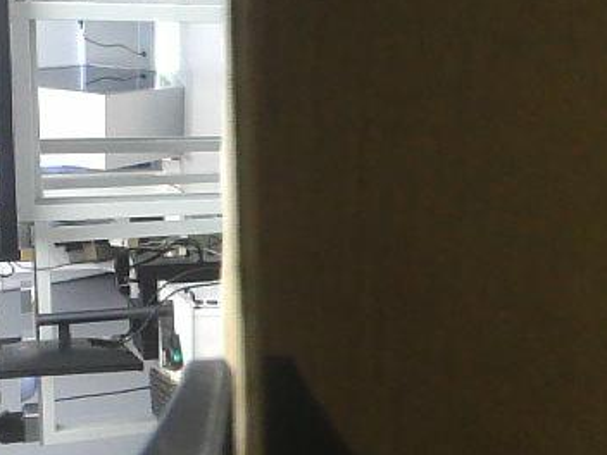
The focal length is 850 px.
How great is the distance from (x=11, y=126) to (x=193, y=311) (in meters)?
0.69

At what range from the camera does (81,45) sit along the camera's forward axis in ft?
16.30

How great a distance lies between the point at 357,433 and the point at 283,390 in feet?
0.14

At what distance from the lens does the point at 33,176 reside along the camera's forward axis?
2.27 meters

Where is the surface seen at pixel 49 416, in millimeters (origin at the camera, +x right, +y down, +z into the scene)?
(-842, 626, 2798)

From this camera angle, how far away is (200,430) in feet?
0.31

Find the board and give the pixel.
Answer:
[500,169]

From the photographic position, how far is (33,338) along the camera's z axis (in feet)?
8.56

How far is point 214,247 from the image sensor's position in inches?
114.87

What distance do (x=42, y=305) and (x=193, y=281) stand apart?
1.626 feet

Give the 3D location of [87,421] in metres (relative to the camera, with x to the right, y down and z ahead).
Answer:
(-0.758, 0.680, 2.968)

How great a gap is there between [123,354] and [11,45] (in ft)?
3.08

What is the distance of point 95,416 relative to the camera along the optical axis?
9.861ft

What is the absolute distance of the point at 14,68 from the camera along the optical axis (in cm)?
214.3

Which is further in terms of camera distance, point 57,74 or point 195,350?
point 57,74

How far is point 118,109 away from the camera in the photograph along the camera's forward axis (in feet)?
14.81
